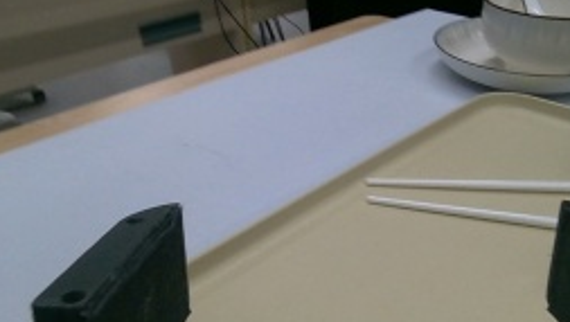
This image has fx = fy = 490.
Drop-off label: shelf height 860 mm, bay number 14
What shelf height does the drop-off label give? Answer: The label gives a shelf height of 860 mm.
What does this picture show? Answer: Dark gripper fingers are over a beige tray holding two white sticks that look like chopsticks, with a white bowl and saucer behind it on a white surface.
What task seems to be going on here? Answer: Setting or clearing tableware
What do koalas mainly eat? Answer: Eucalyptus leaves
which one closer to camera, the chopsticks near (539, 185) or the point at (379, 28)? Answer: Looking at the chopsticks near (539, 185) and the point at (379, 28), the camera sits closer to the chopsticks near (539, 185).
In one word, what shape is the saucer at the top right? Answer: Round
